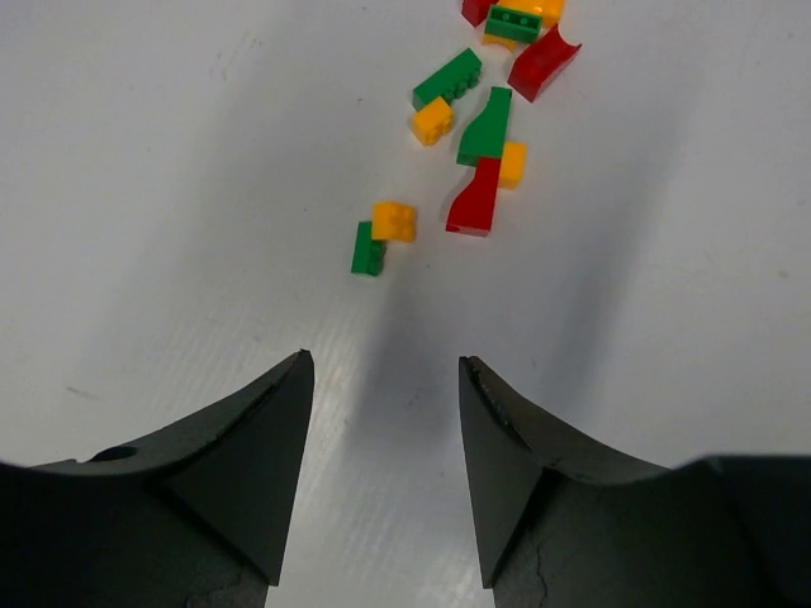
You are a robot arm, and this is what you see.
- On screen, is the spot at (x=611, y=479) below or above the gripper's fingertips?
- Below
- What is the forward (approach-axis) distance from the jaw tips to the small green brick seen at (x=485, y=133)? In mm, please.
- Approx. 114 mm
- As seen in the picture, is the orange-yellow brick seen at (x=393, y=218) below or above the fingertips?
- Above
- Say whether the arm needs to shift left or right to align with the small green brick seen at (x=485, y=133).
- Right
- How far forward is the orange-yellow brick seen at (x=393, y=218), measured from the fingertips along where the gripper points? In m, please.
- Approx. 0.09 m
